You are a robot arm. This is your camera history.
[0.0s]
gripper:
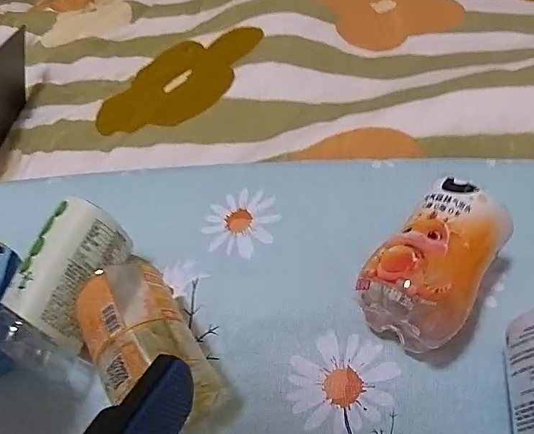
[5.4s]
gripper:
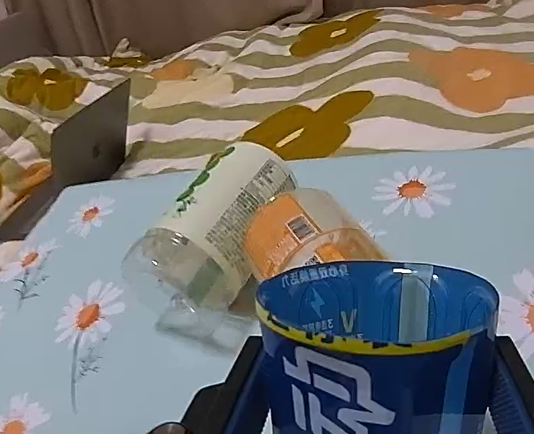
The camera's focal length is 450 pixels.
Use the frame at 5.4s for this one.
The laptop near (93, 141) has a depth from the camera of 80.8 cm.
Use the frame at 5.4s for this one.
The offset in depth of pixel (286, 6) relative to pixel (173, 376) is 111.7 cm.
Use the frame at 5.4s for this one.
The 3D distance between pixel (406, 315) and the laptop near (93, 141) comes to 79.8 cm.
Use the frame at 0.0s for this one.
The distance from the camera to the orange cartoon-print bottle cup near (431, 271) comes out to 19.7 cm.
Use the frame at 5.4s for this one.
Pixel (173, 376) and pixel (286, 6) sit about 136.2 cm from each other.
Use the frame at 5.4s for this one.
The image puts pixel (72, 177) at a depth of 75.6 cm.
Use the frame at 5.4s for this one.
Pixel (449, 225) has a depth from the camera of 25.6 cm.
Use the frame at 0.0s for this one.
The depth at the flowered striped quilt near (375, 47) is 69.3 cm.
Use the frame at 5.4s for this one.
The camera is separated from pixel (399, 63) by 80.7 cm.
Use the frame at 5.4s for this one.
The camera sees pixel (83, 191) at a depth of 43.7 cm.
